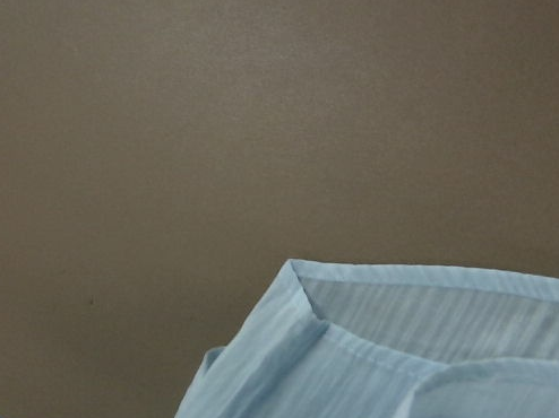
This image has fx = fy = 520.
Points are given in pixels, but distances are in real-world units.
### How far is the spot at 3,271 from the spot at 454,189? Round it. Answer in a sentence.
It comes to 21 cm.

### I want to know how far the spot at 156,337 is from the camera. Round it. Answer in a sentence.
It's about 22 cm away.

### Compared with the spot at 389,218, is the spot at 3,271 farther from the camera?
yes

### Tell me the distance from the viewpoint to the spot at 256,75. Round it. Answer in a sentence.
It's 23 cm away.

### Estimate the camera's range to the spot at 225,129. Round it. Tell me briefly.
23 cm.

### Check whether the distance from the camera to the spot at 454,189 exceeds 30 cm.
no

